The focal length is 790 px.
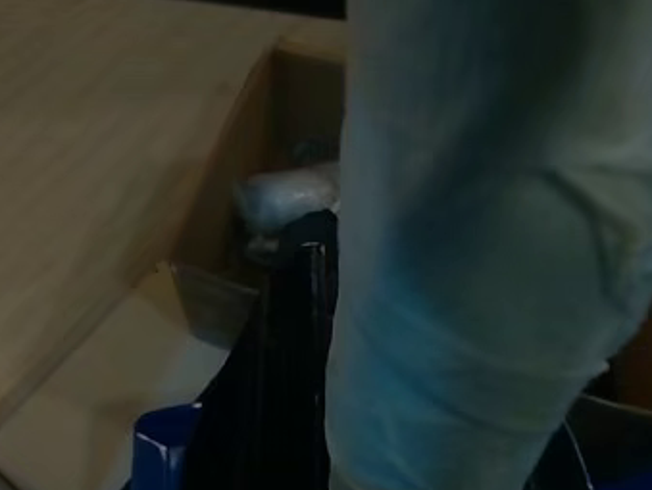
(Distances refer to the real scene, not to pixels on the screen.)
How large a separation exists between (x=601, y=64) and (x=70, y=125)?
100.1 cm

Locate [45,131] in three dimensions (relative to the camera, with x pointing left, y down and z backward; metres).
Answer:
(0.356, -0.144, -0.975)

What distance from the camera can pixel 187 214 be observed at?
756 millimetres

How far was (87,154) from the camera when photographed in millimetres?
953

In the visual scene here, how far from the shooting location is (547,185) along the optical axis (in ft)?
0.172

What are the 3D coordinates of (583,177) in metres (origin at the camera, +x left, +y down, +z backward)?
(-0.017, -0.005, -0.052)

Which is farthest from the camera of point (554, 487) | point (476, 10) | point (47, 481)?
point (47, 481)

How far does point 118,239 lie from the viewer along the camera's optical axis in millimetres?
891

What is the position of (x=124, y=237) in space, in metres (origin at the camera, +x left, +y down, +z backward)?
(0.232, -0.009, -0.893)

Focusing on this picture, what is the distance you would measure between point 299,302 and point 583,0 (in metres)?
0.047

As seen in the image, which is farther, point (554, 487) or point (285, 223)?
point (285, 223)

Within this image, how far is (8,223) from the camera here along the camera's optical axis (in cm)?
90.2

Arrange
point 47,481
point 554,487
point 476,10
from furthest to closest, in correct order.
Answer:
1. point 47,481
2. point 554,487
3. point 476,10

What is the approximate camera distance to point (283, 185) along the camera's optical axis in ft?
2.657

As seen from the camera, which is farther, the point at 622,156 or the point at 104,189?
the point at 104,189

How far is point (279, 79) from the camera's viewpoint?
2.758 ft

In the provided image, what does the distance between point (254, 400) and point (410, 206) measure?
0.094 ft

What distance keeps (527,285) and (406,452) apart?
0.051ft

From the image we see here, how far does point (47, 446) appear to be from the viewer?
0.780 metres

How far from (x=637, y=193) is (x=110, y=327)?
82.8cm

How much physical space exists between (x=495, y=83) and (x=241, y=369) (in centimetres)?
4.2

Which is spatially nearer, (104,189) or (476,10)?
(476,10)

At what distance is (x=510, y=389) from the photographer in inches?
2.32
